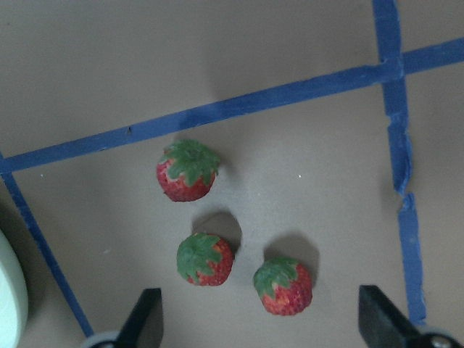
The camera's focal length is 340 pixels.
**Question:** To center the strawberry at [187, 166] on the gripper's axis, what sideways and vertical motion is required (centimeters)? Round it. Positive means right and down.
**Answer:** -4, -6

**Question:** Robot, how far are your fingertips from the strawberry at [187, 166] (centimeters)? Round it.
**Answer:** 7

